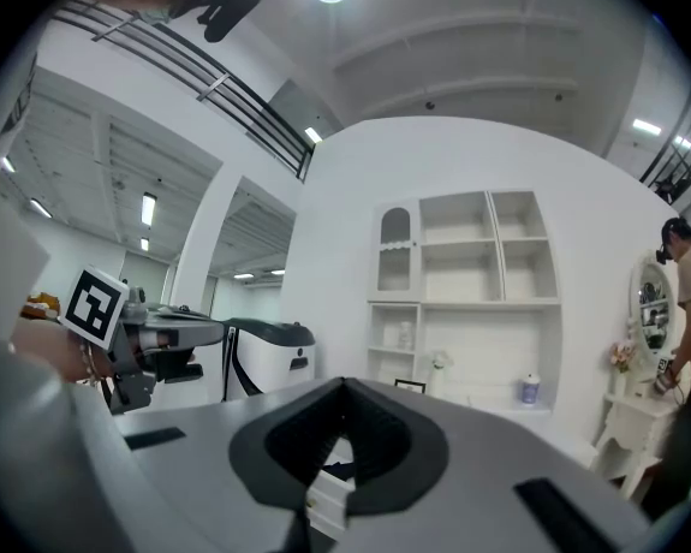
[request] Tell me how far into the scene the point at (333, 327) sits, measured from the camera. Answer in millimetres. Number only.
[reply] 1383
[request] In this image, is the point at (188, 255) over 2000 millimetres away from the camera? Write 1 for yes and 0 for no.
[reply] 0
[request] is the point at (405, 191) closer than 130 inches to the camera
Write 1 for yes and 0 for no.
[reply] 1
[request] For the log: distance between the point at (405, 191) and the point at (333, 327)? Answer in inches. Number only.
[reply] 49.2
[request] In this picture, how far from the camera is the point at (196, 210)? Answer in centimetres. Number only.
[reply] 240.1
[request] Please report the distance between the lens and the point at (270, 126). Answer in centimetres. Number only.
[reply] 210.8
